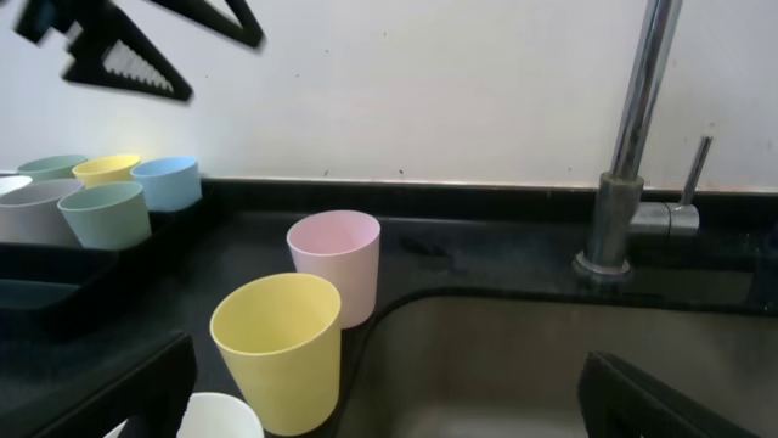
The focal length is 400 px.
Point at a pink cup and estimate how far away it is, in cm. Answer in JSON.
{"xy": [333, 239], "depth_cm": 36.0}
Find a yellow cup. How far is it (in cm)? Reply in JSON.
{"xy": [274, 320], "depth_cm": 27.5}
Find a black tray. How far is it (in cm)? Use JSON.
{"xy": [101, 280], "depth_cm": 36.2}
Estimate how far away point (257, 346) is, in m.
0.267
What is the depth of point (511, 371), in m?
0.304
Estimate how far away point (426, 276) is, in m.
0.413
